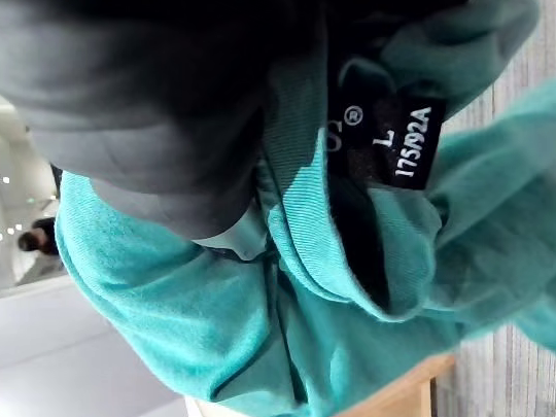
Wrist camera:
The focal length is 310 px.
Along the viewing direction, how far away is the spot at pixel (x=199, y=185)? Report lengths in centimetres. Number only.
6.2
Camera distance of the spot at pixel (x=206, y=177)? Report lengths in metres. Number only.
0.061
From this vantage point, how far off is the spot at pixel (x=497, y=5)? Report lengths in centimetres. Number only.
8.0
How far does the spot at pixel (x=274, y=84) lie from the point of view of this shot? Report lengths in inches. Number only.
2.6
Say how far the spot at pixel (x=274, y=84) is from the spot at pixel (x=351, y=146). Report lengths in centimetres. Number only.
2.9
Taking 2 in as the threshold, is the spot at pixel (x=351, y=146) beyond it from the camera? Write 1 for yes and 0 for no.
1
